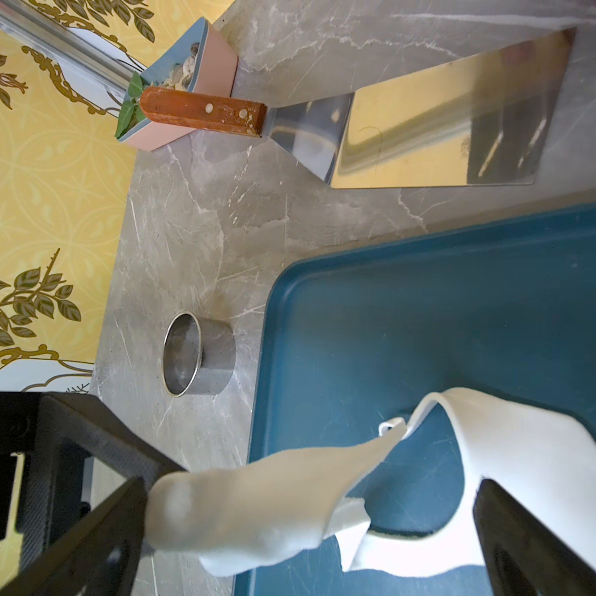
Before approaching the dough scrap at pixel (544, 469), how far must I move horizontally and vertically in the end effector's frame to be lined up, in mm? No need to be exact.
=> right 91 millimetres / down 23 millimetres
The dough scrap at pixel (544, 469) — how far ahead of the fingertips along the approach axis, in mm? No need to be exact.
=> 28 millimetres
